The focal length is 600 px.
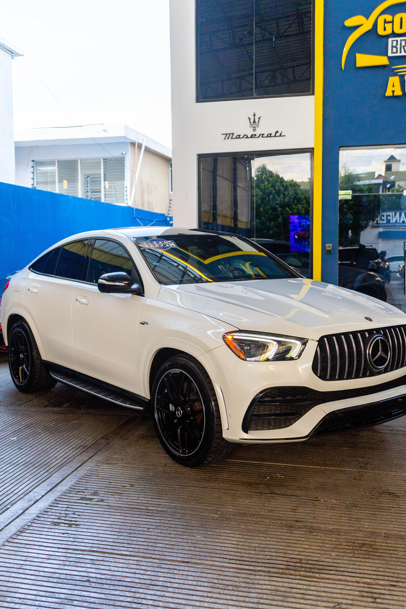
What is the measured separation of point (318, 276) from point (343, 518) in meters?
5.64

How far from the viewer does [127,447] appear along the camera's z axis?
4.63 m

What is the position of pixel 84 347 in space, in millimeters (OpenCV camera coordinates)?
(-1028, 375, 5215)

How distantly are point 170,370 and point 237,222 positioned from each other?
543 cm

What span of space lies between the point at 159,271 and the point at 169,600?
2.61m

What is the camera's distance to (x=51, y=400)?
6130mm

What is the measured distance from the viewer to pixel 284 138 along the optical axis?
885 cm

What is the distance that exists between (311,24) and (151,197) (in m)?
20.3

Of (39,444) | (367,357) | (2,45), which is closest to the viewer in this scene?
(367,357)

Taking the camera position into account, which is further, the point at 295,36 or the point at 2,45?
the point at 2,45

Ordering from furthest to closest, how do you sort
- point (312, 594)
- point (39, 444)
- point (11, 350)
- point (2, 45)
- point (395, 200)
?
point (2, 45) → point (395, 200) → point (11, 350) → point (39, 444) → point (312, 594)

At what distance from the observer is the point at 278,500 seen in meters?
3.65

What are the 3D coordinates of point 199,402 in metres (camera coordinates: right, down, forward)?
(-0.02, 0.64, 3.89)

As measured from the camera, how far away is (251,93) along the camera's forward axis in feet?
29.7

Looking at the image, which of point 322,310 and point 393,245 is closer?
point 322,310

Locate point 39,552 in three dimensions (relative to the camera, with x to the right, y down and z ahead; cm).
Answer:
(-85, 128, 309)

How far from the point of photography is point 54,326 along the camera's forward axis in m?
5.65

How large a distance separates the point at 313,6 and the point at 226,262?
17.8ft

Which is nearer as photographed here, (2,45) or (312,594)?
(312,594)

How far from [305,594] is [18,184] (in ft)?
87.6

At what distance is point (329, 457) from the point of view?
437 cm

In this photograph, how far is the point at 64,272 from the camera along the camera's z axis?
18.9 ft

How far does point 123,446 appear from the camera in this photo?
15.3ft
